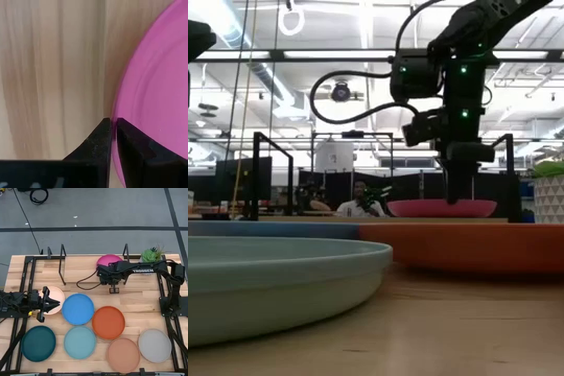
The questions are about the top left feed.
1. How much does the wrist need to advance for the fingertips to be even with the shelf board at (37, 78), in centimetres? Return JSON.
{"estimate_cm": 5.6}
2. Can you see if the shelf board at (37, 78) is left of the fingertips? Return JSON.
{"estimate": true}
